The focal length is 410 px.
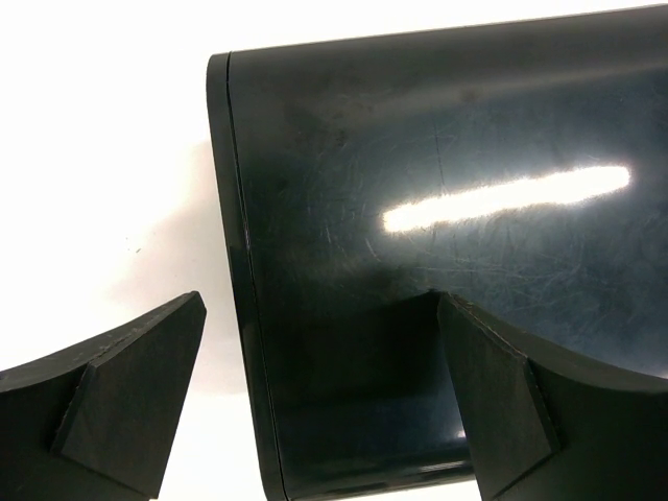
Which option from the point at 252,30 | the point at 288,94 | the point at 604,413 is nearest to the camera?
the point at 604,413

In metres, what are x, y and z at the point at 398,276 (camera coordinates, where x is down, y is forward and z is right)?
(0.009, 0.151, 0.022)

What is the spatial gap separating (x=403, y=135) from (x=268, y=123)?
49mm

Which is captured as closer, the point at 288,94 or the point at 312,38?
the point at 288,94

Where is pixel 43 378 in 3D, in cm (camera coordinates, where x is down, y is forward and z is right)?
(2.3, 7.3, -5.3)

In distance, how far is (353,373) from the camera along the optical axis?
0.15 meters

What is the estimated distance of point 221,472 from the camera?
342mm

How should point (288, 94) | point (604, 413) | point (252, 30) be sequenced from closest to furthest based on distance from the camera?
point (604, 413) < point (288, 94) < point (252, 30)

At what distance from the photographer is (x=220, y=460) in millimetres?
341

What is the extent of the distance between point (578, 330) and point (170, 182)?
296 millimetres

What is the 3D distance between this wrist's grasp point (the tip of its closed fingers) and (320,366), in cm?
2.5

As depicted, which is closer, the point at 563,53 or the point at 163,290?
the point at 563,53

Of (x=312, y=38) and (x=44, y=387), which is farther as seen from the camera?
(x=312, y=38)

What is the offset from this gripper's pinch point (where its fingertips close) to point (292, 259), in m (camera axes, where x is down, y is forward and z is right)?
(-0.015, 0.000, -0.010)

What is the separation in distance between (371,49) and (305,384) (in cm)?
12.6

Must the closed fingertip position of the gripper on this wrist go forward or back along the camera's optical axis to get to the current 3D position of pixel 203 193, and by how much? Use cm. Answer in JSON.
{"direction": "forward", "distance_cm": 17.8}

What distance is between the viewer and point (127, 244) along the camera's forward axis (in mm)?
328

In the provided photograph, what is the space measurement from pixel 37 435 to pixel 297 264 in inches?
3.67

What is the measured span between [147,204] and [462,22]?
11.44 inches

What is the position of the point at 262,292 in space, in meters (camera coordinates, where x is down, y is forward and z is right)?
(0.015, 0.150, -0.028)

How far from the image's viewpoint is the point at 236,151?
147mm

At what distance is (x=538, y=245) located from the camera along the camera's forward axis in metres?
0.15

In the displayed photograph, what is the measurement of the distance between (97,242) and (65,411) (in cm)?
29.3

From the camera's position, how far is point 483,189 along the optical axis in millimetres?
150

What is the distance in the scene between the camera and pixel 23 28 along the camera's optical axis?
0.31m

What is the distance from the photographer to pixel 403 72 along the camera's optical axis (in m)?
0.15

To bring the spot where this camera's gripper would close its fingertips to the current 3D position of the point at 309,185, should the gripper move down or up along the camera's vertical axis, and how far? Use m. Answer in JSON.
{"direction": "up", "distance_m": 0.042}
